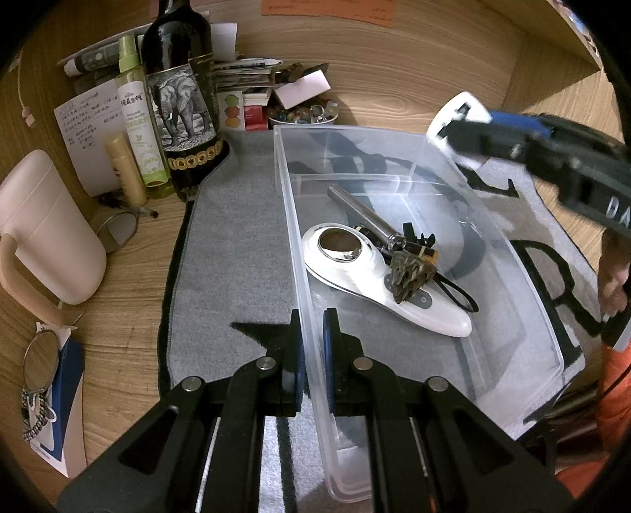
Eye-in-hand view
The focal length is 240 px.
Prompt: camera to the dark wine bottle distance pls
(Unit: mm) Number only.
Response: 158

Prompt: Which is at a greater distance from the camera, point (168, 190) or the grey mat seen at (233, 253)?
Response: point (168, 190)

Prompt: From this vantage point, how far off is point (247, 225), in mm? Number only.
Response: 223

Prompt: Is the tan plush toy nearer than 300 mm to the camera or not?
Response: not in the image

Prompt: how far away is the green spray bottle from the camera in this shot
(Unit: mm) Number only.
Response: 176

